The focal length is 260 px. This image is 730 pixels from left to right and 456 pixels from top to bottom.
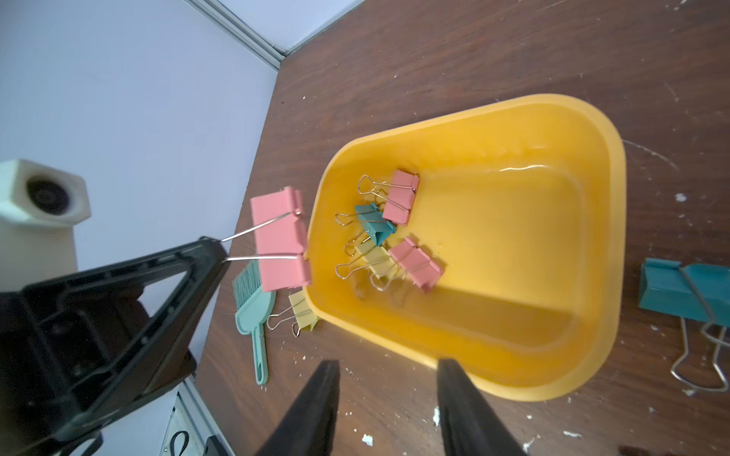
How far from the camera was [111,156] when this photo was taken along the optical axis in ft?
1.515

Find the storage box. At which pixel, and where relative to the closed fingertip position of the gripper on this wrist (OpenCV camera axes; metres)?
(616, 237), offset (0.114, -0.047, 0.026)

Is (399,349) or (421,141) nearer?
(399,349)

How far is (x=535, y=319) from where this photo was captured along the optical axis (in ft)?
0.606

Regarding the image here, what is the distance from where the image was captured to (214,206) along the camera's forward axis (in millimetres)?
576

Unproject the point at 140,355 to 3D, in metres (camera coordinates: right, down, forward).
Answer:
(-0.104, 0.052, 0.113)

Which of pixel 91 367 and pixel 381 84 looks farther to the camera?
pixel 381 84

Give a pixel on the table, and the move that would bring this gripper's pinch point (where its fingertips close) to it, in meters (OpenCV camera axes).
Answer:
[435, 60], offset (0.074, -0.245, 0.220)

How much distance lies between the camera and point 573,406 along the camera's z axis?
0.537 ft

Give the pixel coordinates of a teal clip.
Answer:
(680, 292)

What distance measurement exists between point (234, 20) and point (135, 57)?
0.216 meters

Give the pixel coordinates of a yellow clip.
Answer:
(302, 312)

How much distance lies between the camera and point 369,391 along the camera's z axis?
0.259 meters

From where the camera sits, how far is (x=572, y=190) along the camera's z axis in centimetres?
19.1

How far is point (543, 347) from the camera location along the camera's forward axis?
0.582ft

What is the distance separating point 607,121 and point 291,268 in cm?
18.3

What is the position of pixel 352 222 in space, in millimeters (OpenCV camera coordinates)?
(-27, -8, 313)

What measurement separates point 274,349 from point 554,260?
1.210 ft

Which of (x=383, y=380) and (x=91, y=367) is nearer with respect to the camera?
(x=91, y=367)

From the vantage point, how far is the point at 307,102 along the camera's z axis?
50.4 cm

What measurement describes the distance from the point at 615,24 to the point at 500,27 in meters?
0.099
